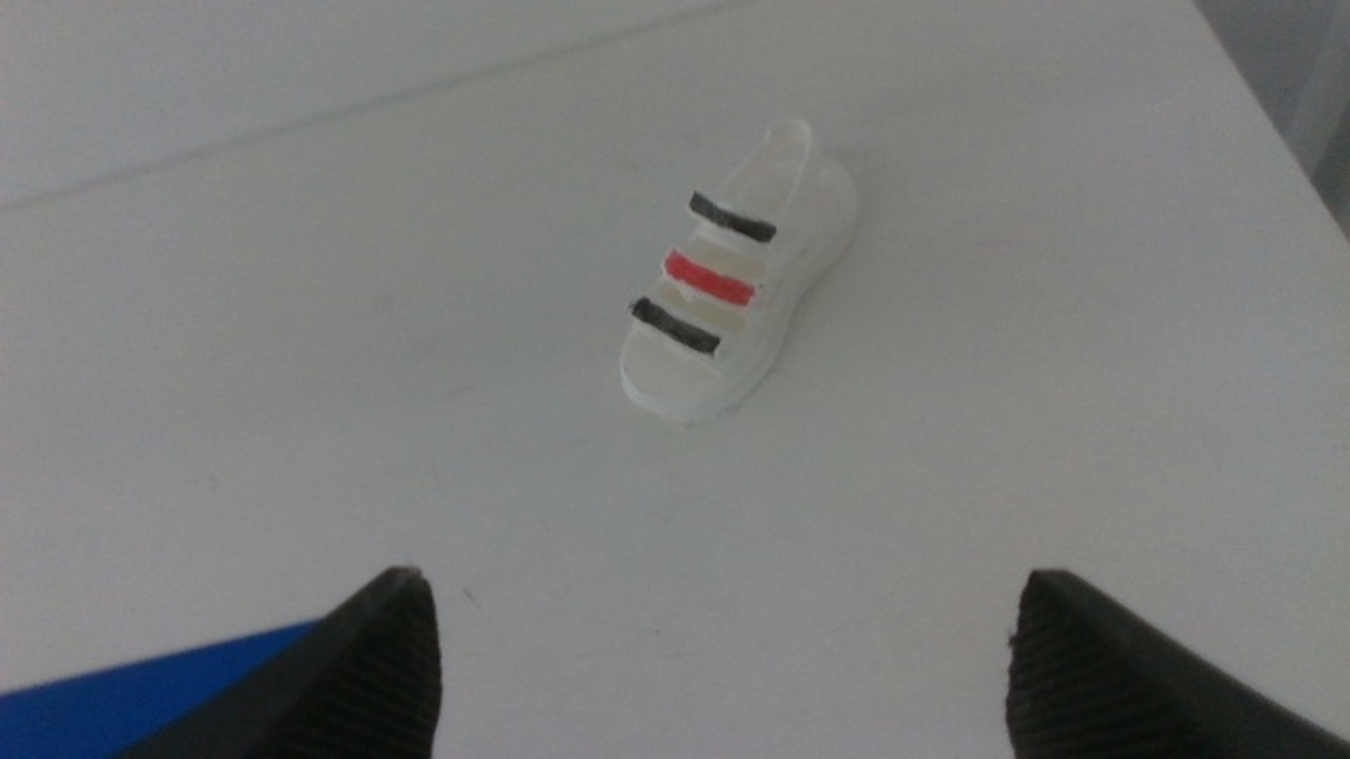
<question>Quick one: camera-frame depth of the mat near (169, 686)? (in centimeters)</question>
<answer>About 36.1 centimeters</answer>
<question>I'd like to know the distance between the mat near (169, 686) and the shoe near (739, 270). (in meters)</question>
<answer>About 0.265 meters</answer>
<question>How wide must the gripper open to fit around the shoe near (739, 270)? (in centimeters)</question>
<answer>About 5.3 centimeters</answer>
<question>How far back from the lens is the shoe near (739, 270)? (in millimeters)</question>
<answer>About 348 millimeters</answer>
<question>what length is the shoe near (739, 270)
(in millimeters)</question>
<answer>About 126 millimeters</answer>
